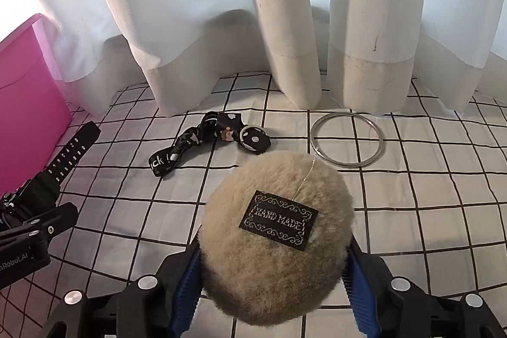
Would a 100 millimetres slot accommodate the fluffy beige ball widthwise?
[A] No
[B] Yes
[B] Yes
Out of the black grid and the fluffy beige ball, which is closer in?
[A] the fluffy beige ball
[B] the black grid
[A] the fluffy beige ball
